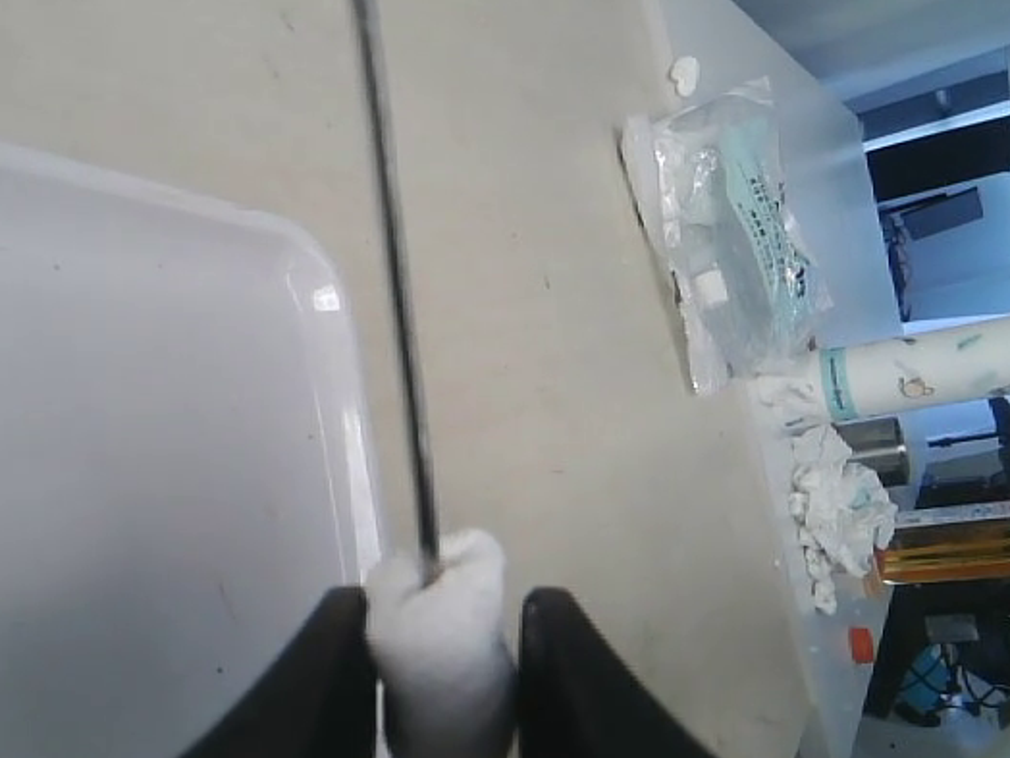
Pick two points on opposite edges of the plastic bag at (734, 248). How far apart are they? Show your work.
Physical size ~ 21.7 cm
Edges: (692, 109), (771, 369)
Size in the image = sqrt((771 - 692)**2 + (369 - 109)**2) = 272 px
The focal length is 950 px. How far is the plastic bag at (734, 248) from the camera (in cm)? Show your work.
Depth = focal length * physical size / size in the image = 950 * 21.7 / 272 = 75.8 cm
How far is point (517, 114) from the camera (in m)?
0.528
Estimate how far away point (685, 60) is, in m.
0.792
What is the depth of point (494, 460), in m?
0.420
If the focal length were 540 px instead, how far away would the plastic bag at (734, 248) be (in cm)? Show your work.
Depth = focal length * physical size / size in the image = 540 * 21.7 / 272 = 43.1 cm
